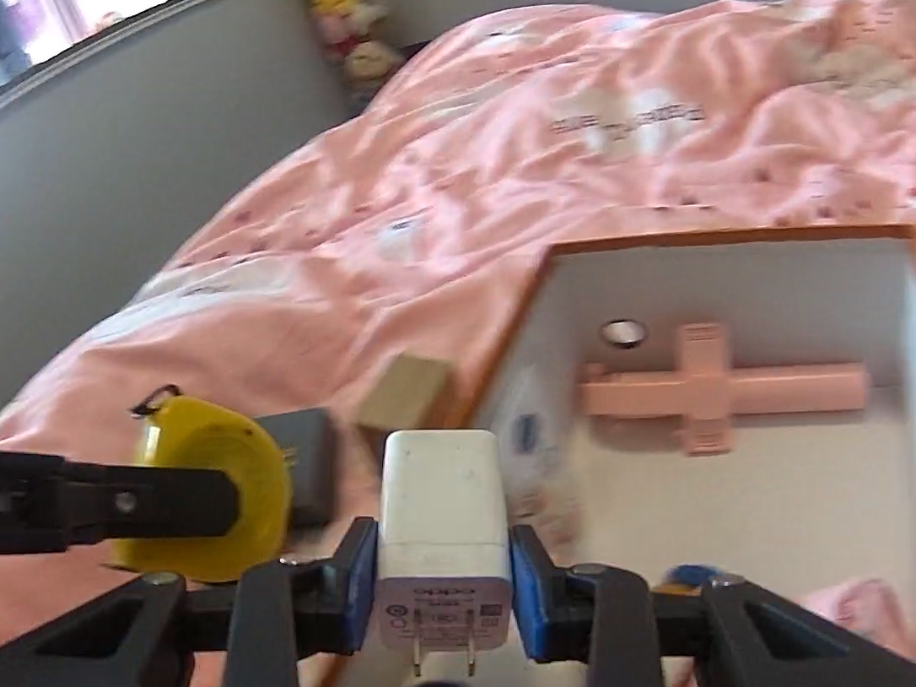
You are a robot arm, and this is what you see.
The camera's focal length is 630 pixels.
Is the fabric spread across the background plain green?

No, it is pink with printed patterns.

So how far away from us is the white charger near column 442, row 527 in this picture? In centimetres, please.

13.0cm

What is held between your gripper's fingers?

A white plug-in charger

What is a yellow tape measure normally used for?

Measuring lengths

